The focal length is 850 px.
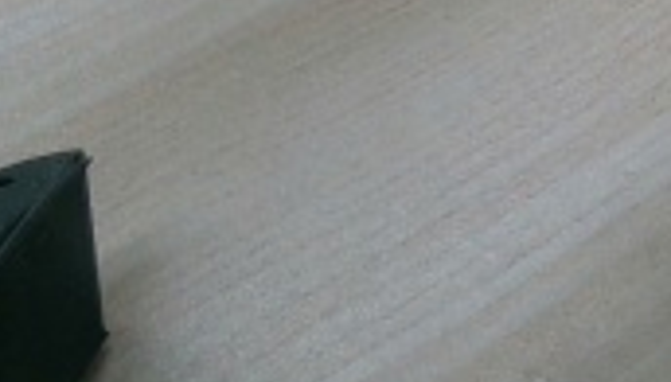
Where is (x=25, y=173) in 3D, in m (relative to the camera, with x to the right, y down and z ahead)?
(-0.032, -0.002, 0.089)

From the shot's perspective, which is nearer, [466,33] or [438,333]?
[438,333]

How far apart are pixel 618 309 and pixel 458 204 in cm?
2.6

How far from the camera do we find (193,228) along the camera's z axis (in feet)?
0.399

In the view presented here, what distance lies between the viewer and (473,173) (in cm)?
12.5

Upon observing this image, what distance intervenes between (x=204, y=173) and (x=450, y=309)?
4.1 centimetres

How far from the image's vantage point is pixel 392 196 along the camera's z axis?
0.123 m

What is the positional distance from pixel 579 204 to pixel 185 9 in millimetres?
69

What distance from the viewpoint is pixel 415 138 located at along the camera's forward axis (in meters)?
0.127

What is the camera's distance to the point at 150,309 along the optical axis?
11.7 centimetres

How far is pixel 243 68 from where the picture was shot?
133mm

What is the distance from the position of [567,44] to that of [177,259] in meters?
0.069

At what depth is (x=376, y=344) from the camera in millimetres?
114

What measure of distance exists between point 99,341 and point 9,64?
0.159ft

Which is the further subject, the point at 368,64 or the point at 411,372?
the point at 368,64

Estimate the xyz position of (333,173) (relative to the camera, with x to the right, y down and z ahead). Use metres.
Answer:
(0.000, -0.003, 0.125)

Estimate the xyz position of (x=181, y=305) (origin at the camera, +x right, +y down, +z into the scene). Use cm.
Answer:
(-2.1, 1.6, 11.7)

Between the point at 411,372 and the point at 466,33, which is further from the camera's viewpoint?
the point at 466,33

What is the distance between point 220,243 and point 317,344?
2.0 cm

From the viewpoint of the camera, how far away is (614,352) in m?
0.113

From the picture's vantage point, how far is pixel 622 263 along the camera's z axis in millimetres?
119
